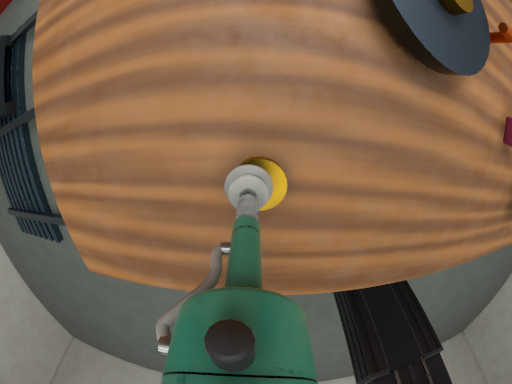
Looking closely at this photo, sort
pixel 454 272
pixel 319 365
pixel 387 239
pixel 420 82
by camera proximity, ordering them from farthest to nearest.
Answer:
pixel 319 365 → pixel 454 272 → pixel 387 239 → pixel 420 82

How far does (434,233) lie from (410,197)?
108 millimetres

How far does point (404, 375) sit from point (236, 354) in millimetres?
660

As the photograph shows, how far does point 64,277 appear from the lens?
1.69 m

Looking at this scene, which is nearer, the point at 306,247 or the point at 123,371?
the point at 306,247

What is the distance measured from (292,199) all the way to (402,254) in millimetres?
213

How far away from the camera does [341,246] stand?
251 millimetres

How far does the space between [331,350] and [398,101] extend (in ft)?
9.87

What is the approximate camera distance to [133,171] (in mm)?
213

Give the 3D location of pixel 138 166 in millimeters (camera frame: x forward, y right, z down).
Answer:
(211, -134, -29)

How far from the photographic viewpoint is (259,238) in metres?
0.12

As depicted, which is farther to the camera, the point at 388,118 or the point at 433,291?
the point at 433,291

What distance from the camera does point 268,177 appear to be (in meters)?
0.18

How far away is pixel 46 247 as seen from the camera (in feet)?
4.85

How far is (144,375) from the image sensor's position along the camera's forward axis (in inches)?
113.44

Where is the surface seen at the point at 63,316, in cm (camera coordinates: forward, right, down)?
(245.3, -401.8, 259.9)

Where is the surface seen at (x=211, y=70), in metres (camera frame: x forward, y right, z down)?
(0.168, -0.041, -0.113)

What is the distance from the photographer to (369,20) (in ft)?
0.45

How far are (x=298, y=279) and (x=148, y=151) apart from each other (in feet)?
0.84

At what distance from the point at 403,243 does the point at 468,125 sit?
0.20 m

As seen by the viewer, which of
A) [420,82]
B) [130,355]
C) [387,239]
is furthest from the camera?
[130,355]

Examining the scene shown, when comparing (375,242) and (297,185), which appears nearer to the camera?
(297,185)

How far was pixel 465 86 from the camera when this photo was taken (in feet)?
0.48
